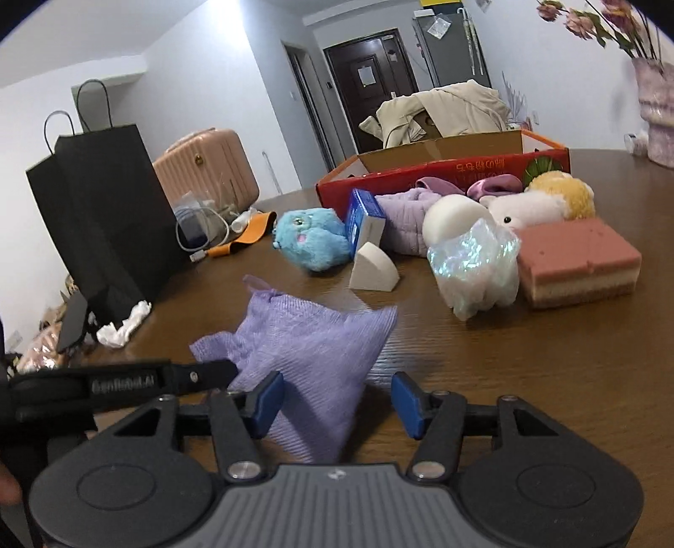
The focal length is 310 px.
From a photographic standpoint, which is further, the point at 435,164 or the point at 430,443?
the point at 435,164

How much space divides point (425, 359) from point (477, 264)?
0.216 ft

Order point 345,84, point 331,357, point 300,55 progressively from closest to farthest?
point 331,357 → point 300,55 → point 345,84

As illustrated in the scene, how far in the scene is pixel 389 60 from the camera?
11.266 feet

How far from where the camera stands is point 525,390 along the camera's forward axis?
0.143 meters

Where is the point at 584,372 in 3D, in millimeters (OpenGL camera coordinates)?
(138, -38, -133)

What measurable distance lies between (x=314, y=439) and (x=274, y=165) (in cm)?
299.5

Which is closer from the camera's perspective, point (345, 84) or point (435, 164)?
point (435, 164)

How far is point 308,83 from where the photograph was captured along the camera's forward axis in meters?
3.269

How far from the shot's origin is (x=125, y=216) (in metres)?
0.424

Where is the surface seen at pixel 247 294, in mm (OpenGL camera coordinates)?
(-104, 12, -349)

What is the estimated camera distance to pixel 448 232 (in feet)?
0.729

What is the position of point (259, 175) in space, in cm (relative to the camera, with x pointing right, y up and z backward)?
(-78.0, 127.2, -282.5)

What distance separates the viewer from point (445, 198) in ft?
0.789

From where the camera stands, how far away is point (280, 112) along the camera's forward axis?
253.5cm

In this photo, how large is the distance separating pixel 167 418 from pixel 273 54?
353.1cm

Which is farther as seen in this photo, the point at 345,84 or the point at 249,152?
the point at 345,84

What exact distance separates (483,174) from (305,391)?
0.308 m

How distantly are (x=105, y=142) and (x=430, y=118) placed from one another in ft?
3.530

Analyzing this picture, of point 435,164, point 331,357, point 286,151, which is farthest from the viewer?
point 286,151

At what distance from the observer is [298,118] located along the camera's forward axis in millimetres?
2873

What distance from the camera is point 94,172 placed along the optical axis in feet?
1.146

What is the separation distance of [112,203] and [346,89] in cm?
464.6
